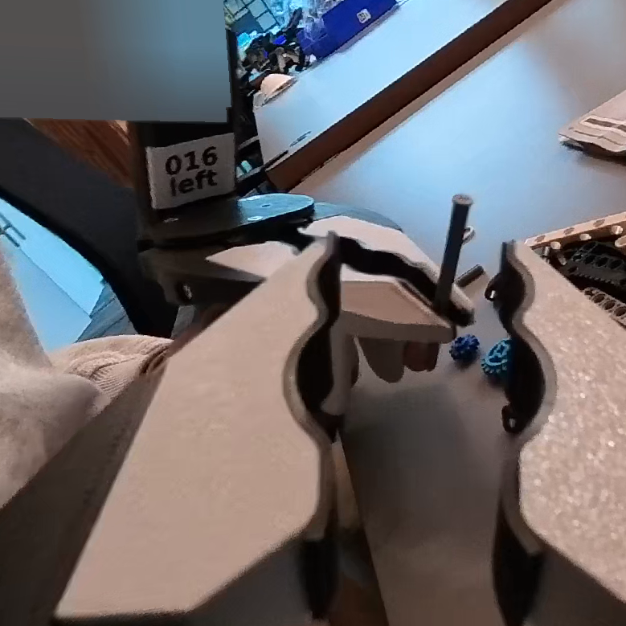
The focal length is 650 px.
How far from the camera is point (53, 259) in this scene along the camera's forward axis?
4.875 metres

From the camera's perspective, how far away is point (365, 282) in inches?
8.01

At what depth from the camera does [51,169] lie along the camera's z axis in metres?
1.266

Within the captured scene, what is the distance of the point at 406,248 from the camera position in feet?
0.740

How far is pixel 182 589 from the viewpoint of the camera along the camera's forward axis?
6.9cm

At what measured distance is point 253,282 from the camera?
220 mm

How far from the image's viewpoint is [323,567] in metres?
0.075

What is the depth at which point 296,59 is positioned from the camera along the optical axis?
99.62 inches

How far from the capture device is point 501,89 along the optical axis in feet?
1.937
